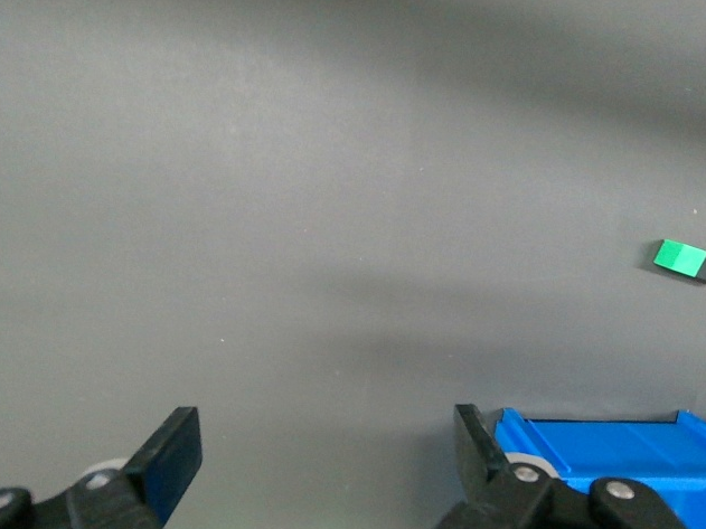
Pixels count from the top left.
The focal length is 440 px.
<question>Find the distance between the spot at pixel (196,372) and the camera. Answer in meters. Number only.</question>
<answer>0.582</answer>
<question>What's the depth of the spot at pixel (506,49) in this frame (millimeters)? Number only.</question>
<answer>525</answer>
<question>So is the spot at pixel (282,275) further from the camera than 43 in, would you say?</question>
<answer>no</answer>
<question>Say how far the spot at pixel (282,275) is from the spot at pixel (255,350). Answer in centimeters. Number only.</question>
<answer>11.0</answer>
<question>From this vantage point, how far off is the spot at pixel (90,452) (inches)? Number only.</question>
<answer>23.4</answer>
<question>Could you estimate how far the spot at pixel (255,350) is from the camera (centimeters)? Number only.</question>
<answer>58.1</answer>
